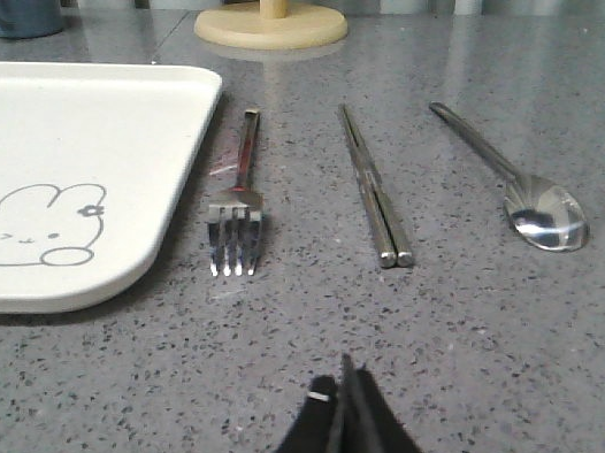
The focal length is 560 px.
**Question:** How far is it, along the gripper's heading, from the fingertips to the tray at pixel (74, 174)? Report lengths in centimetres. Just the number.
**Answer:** 19.5

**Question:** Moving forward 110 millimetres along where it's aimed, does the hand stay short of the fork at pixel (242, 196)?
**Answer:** yes

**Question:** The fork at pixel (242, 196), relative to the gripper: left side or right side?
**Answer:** left

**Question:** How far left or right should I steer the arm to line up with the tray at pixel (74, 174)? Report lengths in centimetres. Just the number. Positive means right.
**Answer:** -14.0

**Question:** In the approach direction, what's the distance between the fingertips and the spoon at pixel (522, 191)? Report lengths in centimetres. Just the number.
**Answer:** 18.3

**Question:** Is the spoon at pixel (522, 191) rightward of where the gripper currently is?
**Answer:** yes

